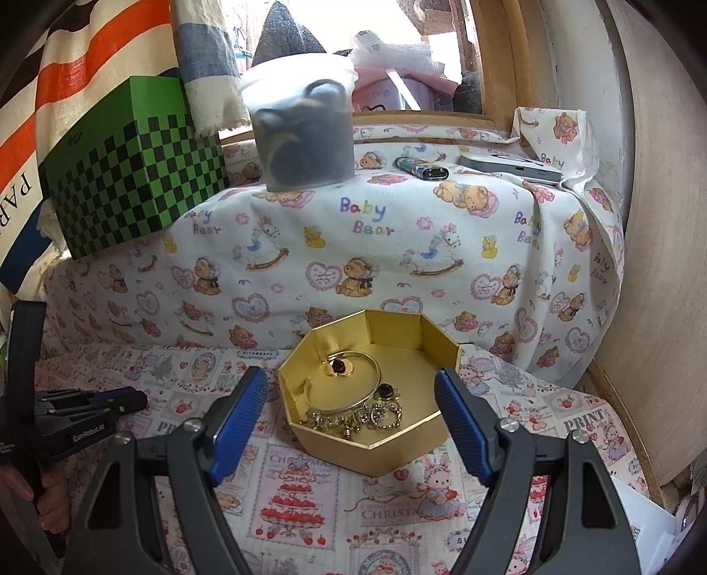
### does the plastic tub seen at x=305, y=133 exceed 390 millimeters in distance from the camera
(yes/no)
no

### Give me the depth of the open gold box seen at x=375, y=447. (in millimetres)
about 117 millimeters

### The point at x=178, y=412: more than 300 millimeters from the lens or not? (yes/no)
no

### Which has the larger depth value, the point at x=465, y=300 or the point at x=451, y=237?
the point at x=465, y=300

### Which is the more distant of the point at x=222, y=271 and the point at x=416, y=84?
the point at x=416, y=84

### Work out how far the point at x=389, y=327 is from the camera's viewpoint. (in millimetres)
about 224 millimeters

### is the point at x=477, y=196 further away than 90 millimeters from cam
(yes/no)
yes

### Can you estimate how far the plastic tub seen at x=305, y=133 is from the point at x=389, y=327 (millimetres)?
about 165 millimeters

